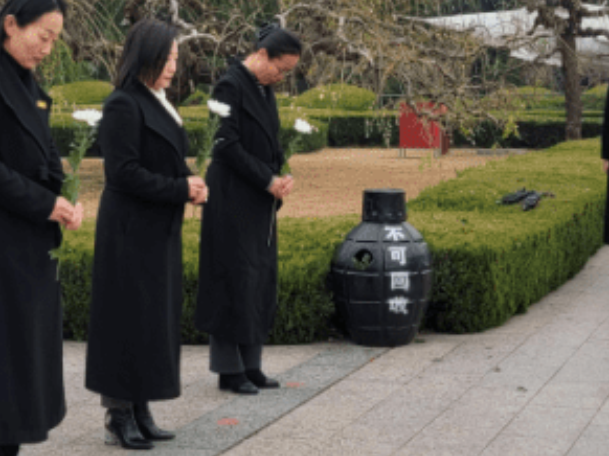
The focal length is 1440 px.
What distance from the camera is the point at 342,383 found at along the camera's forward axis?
24.2 ft

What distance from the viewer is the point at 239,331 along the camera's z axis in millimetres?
6956

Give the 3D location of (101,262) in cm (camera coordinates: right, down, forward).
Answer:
(-83, 14, 590)

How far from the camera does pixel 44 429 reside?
475 centimetres

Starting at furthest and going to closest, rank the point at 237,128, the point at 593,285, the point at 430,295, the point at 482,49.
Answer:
the point at 482,49 → the point at 593,285 → the point at 430,295 → the point at 237,128

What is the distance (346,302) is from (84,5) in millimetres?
7236

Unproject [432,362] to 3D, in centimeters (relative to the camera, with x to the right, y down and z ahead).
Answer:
(69, 73, 792)

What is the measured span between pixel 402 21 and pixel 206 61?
2.28 metres

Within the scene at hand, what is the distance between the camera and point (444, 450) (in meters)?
6.03

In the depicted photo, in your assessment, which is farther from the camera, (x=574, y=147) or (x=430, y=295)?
(x=574, y=147)

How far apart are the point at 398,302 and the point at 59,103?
49.7 feet

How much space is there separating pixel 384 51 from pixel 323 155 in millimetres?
9370

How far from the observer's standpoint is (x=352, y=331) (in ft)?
27.6

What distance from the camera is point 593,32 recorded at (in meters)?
25.8

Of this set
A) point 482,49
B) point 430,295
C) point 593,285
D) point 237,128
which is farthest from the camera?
point 482,49

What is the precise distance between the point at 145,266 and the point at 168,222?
0.66 feet

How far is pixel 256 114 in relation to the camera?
685 centimetres

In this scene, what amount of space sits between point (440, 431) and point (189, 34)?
7871mm

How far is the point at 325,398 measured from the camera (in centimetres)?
703

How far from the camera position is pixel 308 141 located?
78.7 ft

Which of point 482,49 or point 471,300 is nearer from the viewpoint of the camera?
point 471,300

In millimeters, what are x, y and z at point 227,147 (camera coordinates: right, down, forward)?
(-367, -381, 6767)
